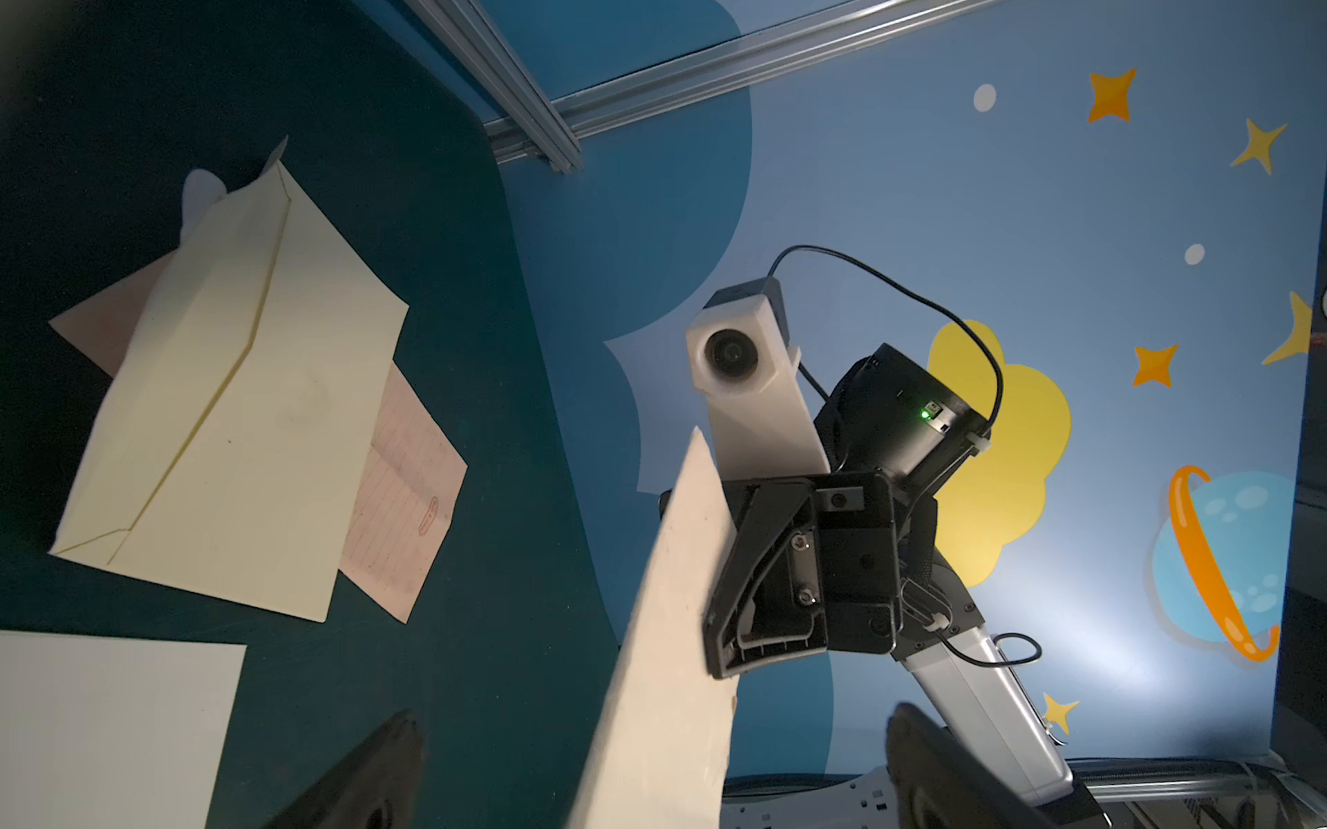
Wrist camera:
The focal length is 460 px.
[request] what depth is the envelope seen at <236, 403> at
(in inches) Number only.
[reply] 9
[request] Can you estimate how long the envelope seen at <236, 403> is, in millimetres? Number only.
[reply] 215
